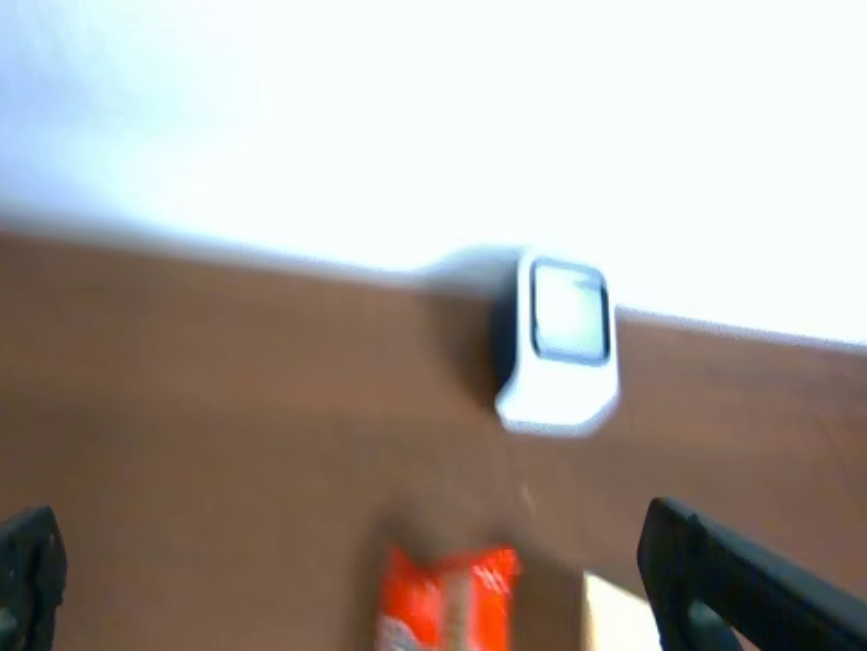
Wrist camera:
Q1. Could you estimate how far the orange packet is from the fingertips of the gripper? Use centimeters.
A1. about 29.8 cm

